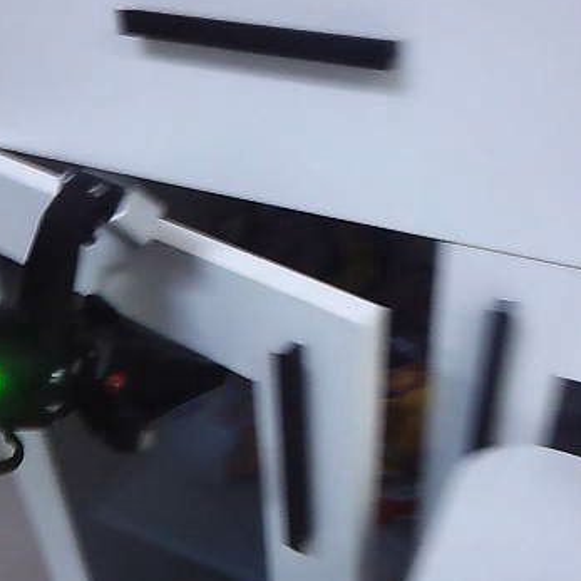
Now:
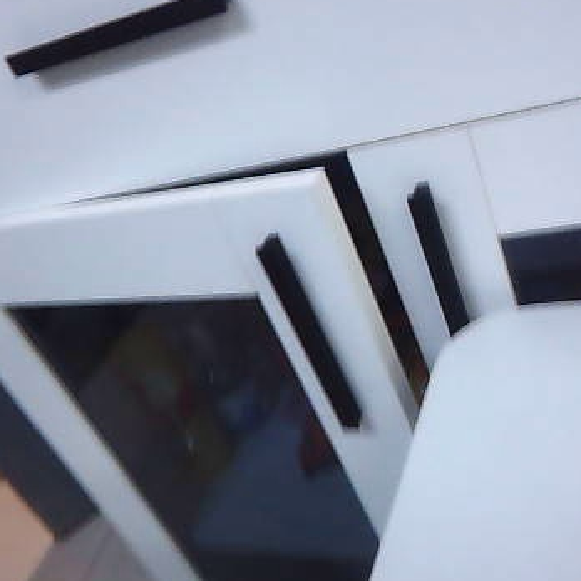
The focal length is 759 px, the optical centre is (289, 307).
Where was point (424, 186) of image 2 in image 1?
[505, 305]
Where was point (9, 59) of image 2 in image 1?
[123, 12]
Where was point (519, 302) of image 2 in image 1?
[550, 443]
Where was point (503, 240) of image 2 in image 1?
[561, 380]
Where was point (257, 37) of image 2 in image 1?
[403, 104]
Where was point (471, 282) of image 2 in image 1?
[510, 405]
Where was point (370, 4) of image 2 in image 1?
[542, 123]
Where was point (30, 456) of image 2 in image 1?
out of view
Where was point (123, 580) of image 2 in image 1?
out of view
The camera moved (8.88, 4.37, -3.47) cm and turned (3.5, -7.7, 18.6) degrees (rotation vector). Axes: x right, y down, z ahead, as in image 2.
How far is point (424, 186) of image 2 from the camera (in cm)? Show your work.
Match in image 1: (505, 305)
Lens distortion: small
With the camera's turn undone = (505, 305) rotated by (-3.5, 7.7, -18.6) degrees = (613, 263)
Shift in x = 613 - 424 = 189 px
Pixels from centre = 613 - 289 = 324 px
Depth = (focal length · move right - pixels from centre · move ahead) / shift = (759 · 8.88 - 324 · (-3.47)) / 189 = (6739.92 - (-1124.28)) / 189 = 7864.2 / 189 = 41.6 cm
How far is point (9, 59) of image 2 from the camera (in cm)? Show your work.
Match in image 1: (123, 12)
Lens distortion: small
With the camera's turn undone = (123, 12) rotated by (-3.5, 7.7, -18.6) degrees = (154, 119)
Shift in x = 154 - 9 = 145 px
Pixels from centre = 154 - 289 = -135 px
Depth = (focal length · move right - pixels from centre · move ahead) / shift = (759 · 8.88 - (-135) · (-3.47)) / 145 = (6739.92 - 468.45) / 145 = 6271.47 / 145 = 43.3 cm
